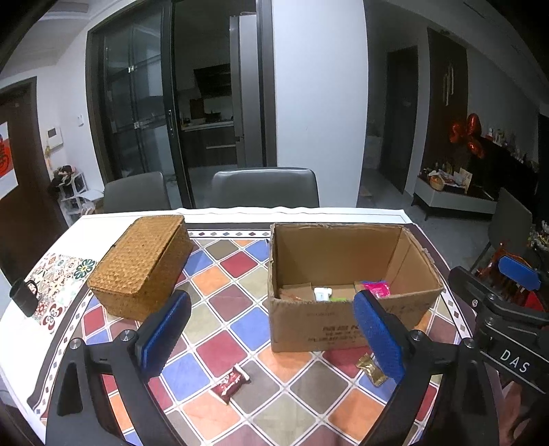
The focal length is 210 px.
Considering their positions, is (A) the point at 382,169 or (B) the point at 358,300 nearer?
(B) the point at 358,300

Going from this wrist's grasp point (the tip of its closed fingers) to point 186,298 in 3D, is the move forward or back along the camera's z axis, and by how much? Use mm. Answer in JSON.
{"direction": "back", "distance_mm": 28}

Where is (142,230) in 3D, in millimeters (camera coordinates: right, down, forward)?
(-314, -6, 442)

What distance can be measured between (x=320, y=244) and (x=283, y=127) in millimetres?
1105

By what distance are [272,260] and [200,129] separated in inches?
134.51

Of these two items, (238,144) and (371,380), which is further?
(238,144)

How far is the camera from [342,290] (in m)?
0.392

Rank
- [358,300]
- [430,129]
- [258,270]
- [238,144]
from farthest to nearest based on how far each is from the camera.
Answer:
[430,129] → [238,144] → [258,270] → [358,300]

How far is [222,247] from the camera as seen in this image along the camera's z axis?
0.531 meters

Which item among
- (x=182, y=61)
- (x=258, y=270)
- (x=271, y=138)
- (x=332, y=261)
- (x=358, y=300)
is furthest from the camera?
(x=182, y=61)

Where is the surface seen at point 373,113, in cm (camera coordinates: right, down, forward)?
(167.2, -199.0, 279.3)

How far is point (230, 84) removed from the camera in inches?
107.68

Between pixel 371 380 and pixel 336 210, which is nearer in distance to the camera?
pixel 371 380

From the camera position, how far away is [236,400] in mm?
234

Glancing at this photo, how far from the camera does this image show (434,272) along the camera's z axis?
228mm

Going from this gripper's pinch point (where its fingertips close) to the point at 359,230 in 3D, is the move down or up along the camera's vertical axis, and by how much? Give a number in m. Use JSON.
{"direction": "up", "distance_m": 0.039}

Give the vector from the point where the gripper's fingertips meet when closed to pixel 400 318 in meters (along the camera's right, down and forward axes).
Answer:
(0.177, 0.082, 0.103)

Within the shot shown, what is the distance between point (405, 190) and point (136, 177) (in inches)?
115.50

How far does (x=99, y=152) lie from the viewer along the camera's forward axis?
1.283m

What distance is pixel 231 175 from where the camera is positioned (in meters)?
0.704

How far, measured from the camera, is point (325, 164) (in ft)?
4.408

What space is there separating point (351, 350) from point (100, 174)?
2152mm

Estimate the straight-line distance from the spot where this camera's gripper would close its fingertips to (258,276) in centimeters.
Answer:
32.3

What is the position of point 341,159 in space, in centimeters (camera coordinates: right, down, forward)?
(47.0, -50.0, 131.4)

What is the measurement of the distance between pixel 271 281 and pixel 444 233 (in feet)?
7.883

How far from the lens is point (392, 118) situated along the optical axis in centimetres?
255.4

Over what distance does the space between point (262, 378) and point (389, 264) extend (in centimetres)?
30.9
